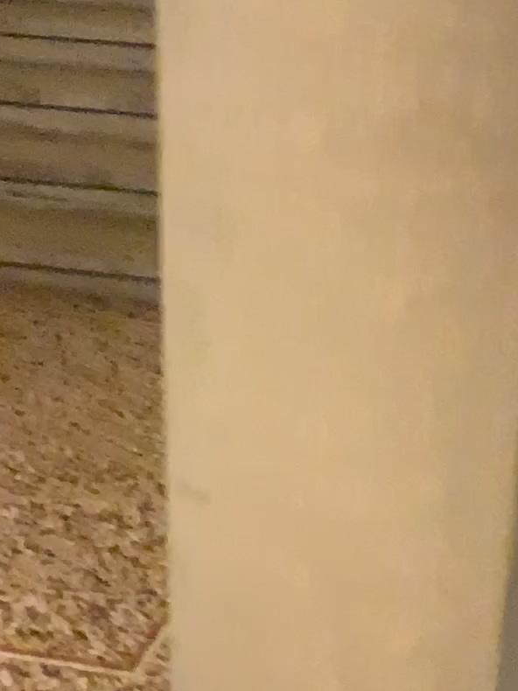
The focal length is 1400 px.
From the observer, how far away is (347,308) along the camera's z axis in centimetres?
128

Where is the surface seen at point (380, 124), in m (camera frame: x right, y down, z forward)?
(0.11, -0.19, 1.21)

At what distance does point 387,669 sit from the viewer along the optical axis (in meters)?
1.41

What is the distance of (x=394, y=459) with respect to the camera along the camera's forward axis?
1.33 metres

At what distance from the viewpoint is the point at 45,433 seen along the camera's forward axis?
323 cm

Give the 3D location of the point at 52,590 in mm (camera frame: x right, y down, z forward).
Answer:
(-381, 453, 2584)

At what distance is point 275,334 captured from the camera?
4.31 ft

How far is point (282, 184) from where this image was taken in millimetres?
1263

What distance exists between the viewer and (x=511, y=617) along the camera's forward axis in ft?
8.21

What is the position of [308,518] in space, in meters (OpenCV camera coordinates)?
(0.05, 0.17, 1.36)

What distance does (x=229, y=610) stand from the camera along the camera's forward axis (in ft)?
4.74

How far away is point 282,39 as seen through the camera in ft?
3.99
